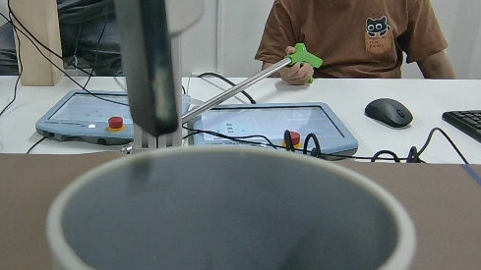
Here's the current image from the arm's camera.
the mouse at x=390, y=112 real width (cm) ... 5.8
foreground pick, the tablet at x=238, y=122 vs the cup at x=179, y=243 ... cup
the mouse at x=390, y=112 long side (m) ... 0.096
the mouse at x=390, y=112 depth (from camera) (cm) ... 97.6
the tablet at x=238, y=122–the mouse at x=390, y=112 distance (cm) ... 33.9
